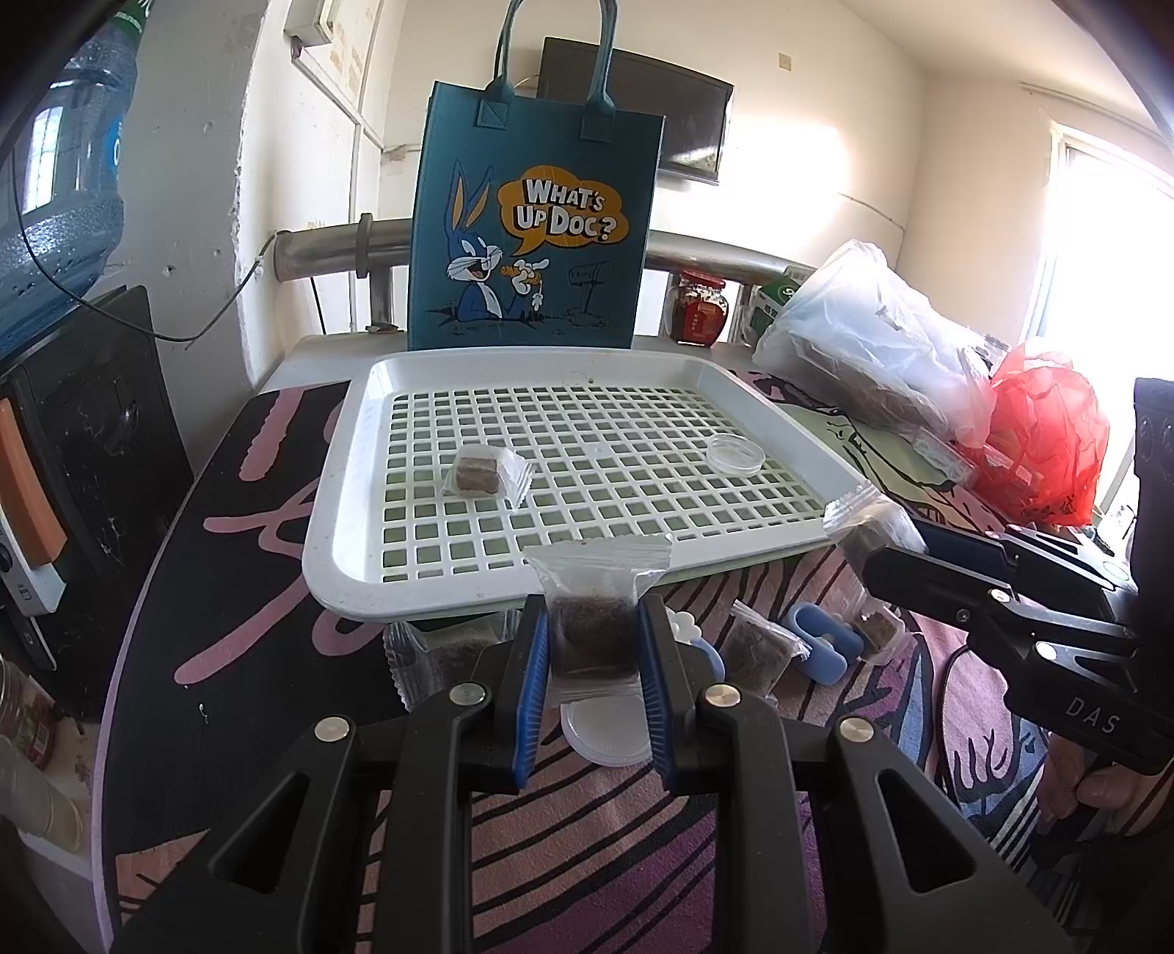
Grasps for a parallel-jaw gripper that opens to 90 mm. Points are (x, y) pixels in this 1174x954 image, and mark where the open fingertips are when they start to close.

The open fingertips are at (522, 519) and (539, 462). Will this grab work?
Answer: No

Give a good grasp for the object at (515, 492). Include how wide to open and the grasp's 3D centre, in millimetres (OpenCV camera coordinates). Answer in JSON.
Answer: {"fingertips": [[420, 465], [565, 497]], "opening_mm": 85, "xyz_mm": [-55, -7, 239]}

